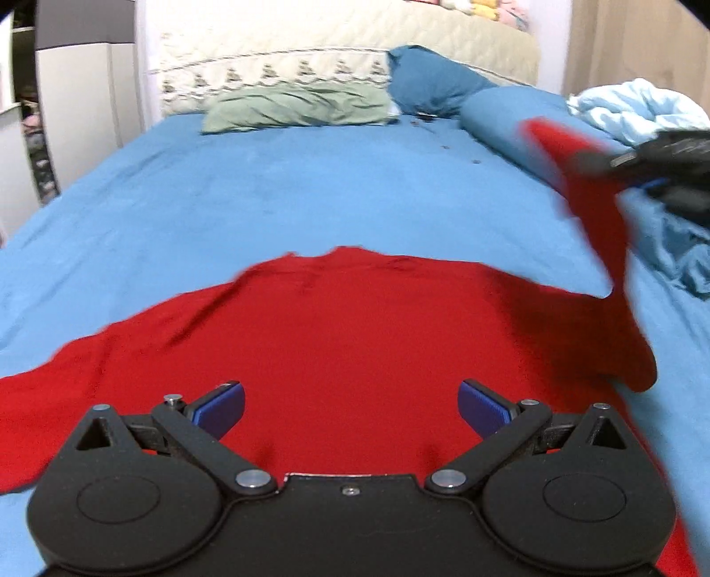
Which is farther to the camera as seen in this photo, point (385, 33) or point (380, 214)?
point (385, 33)

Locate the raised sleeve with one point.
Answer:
(590, 213)

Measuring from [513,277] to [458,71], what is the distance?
1.230 meters

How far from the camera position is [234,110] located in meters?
0.902

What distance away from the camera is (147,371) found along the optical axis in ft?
0.754

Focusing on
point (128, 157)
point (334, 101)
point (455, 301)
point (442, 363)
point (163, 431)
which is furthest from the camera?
point (334, 101)

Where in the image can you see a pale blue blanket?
(639,107)

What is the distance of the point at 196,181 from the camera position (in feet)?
1.826

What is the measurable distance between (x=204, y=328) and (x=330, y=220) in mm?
236

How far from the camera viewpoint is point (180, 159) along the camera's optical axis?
681 mm

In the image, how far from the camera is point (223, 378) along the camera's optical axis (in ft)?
0.763

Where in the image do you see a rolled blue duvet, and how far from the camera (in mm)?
[501,119], 736 mm

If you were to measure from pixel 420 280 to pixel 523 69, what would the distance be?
1.634 metres

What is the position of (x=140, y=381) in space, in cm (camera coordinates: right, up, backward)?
(-16.6, -5.8, -22.0)

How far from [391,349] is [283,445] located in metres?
0.115

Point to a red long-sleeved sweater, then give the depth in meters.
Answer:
[346,337], 0.272 meters

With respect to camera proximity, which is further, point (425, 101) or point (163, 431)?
point (425, 101)

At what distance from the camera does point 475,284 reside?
33.4cm

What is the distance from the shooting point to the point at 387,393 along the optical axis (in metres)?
0.231

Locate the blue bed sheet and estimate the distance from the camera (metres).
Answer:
(311,190), 0.518 metres

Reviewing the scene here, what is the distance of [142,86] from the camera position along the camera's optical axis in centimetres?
116.6

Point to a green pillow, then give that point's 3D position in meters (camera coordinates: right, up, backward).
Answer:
(297, 109), at (-0.169, 0.643, -0.921)

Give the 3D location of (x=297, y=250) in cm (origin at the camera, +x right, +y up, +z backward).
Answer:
(-6.2, 6.8, -37.9)
